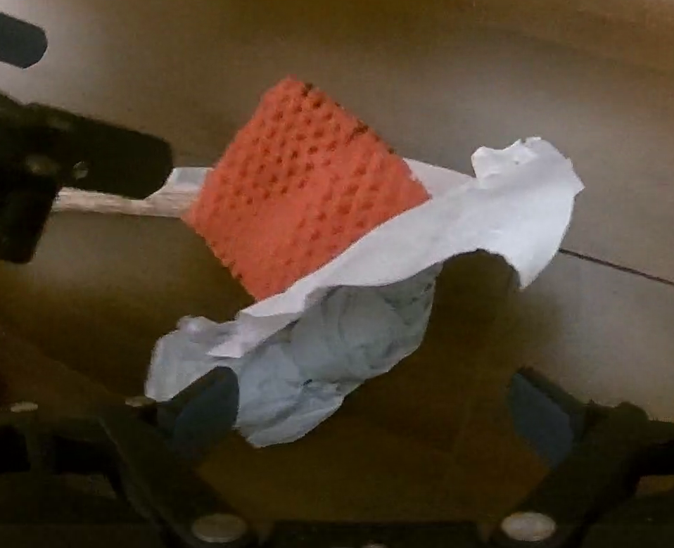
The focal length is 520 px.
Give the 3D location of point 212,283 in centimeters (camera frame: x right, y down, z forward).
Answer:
(-6.2, 0.5, 25.3)

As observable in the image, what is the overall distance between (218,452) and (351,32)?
0.221 metres

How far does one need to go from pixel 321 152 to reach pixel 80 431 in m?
0.158

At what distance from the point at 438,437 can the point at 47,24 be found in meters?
0.345

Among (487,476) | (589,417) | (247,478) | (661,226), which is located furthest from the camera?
(247,478)

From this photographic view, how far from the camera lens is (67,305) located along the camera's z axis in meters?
0.280

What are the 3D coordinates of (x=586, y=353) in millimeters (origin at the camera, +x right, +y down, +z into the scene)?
(109, 36, 211)

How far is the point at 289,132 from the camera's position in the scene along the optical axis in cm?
21.9

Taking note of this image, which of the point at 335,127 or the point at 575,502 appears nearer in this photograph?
the point at 575,502

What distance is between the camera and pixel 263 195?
21.7cm

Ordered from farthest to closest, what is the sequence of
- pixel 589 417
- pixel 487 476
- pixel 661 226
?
pixel 487 476 > pixel 661 226 > pixel 589 417

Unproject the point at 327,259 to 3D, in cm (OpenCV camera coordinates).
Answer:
(-0.4, -0.6, 20.2)

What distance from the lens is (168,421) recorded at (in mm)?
95

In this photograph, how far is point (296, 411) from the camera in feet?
0.725

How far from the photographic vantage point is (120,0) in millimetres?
267

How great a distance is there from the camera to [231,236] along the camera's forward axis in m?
0.221

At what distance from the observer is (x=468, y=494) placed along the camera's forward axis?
0.227 metres

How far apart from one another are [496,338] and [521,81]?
11.6 centimetres

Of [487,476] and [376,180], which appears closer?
[376,180]

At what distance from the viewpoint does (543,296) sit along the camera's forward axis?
0.215 meters

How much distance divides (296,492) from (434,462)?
0.072 m

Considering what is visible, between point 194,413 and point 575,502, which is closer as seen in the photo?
point 575,502

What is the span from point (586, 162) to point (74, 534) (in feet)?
0.736
